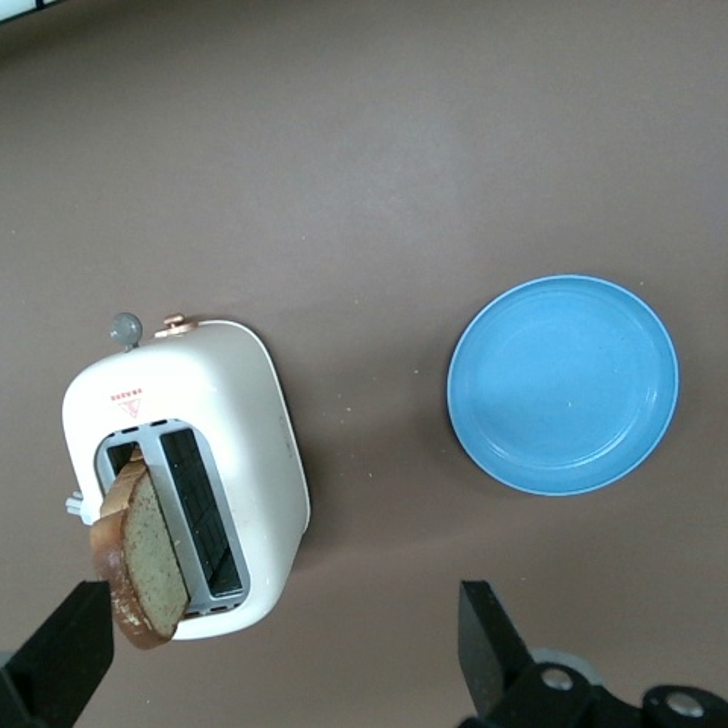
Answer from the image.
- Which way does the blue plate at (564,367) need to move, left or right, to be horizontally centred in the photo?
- Left.
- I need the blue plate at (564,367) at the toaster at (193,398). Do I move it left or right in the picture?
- Left.
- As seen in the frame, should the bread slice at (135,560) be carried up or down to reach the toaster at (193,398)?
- Up.
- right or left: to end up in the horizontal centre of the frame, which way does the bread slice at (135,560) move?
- Right.
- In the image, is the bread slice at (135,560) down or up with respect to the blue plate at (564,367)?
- Down.
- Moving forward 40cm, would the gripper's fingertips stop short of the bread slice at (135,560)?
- Nope.
